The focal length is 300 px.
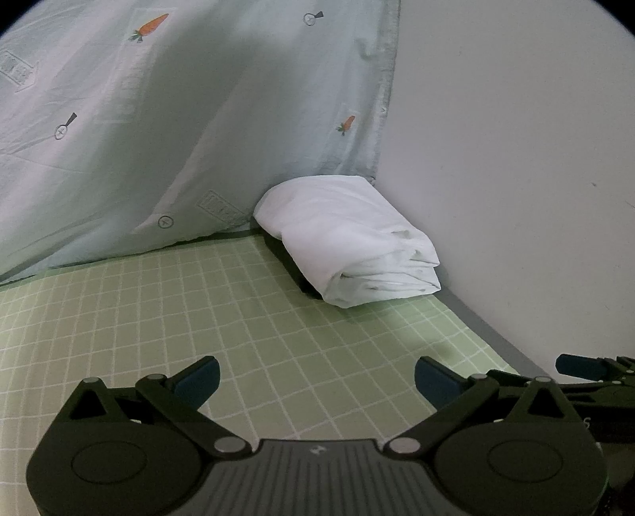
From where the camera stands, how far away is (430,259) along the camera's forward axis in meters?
0.466

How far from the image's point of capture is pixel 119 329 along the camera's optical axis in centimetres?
34.7

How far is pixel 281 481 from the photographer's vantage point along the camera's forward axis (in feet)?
0.155

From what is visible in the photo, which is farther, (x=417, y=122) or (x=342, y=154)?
(x=342, y=154)

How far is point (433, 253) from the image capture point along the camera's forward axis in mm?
471

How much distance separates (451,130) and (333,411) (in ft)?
1.610

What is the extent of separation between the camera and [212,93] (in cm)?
43.0

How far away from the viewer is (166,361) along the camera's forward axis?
0.326 metres

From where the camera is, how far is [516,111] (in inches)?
12.71

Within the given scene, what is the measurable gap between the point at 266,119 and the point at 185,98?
0.546 feet

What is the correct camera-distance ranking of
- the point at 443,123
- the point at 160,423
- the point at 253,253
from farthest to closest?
the point at 253,253
the point at 443,123
the point at 160,423

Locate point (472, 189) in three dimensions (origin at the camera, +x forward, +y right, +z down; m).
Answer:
(0.431, 0.262, -0.162)

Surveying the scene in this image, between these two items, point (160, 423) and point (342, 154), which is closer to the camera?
point (160, 423)

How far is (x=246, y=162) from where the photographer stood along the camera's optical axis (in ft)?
1.751

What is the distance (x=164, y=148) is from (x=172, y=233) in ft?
0.570

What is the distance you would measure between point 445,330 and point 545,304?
0.181m

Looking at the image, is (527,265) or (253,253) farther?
(253,253)

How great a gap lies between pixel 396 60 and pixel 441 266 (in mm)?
463

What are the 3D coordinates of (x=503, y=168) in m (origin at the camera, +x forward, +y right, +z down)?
(0.374, 0.294, -0.185)

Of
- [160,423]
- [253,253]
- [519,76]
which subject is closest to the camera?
[160,423]

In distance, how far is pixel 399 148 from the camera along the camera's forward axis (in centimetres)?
55.6

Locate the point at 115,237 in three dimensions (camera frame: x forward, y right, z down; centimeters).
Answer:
(47.3, -40.6, -9.4)

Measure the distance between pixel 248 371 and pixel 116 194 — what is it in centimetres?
42.1
